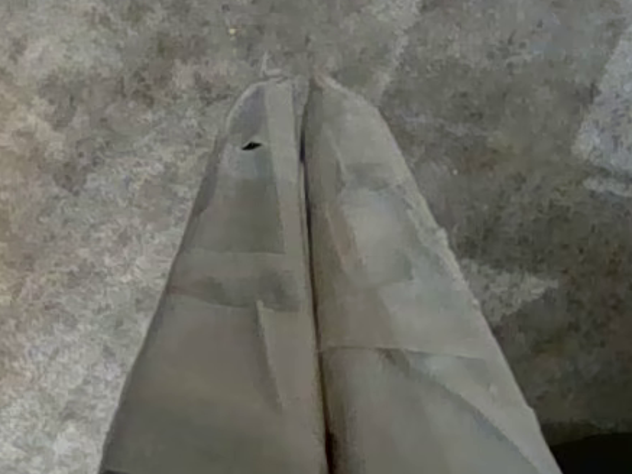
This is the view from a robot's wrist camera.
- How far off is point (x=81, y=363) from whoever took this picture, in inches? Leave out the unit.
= 20.9
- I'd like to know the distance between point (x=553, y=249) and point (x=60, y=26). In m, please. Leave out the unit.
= 0.290
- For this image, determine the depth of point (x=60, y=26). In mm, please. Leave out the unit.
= 459
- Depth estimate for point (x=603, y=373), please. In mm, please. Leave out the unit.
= 560
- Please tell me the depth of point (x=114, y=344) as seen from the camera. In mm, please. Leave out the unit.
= 527
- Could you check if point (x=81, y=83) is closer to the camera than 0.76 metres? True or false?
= True.
